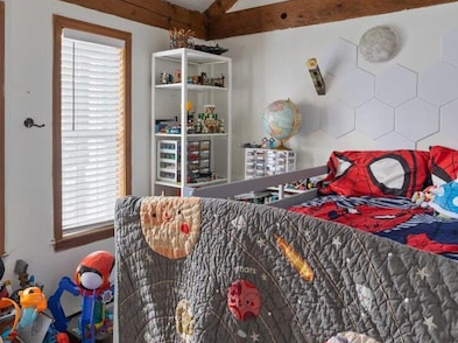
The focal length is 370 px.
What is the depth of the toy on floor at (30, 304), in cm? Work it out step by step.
Opposite edges: (28, 287), (28, 327)
Actual size ≈ 21.3 cm
Size in the image = 327 - 287 = 40 px
Depth = focal length · actual size / size in the image = 370 · 21.3 / 40 = 197.0 cm
